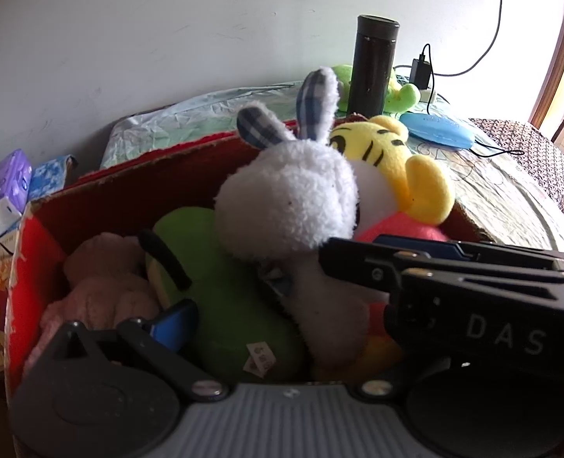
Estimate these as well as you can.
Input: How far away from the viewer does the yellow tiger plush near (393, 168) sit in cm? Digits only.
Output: 17.1
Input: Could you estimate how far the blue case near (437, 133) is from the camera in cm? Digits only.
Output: 45.8
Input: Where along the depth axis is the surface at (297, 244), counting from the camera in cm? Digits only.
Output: 12.8
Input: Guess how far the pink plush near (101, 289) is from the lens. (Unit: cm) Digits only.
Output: 15.2
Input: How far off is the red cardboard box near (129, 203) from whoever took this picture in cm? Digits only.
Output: 20.5
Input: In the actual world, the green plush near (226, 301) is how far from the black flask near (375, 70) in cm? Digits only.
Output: 38.4
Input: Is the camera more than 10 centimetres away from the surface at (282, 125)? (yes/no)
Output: yes
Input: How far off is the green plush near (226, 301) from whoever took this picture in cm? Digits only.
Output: 14.6
